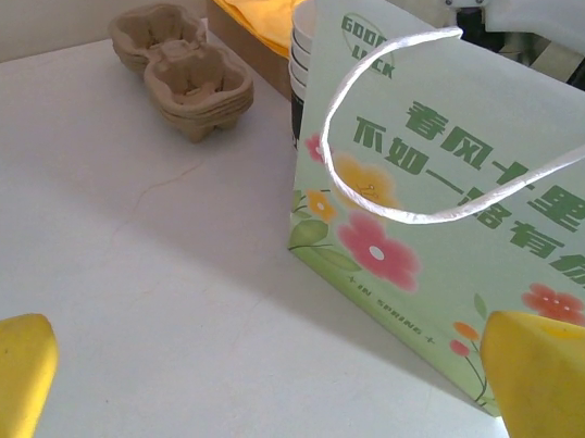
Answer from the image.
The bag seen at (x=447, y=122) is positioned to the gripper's right.
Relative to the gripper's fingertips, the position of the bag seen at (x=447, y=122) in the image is higher.
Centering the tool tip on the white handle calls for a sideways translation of 6.7 cm right.
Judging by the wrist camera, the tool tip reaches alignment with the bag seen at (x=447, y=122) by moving up.
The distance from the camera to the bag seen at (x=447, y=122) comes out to 19.1 cm.
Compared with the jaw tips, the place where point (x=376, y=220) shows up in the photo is higher.
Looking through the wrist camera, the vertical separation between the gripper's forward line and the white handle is 4.9 cm up.
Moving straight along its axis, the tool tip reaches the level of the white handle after 11.0 cm.
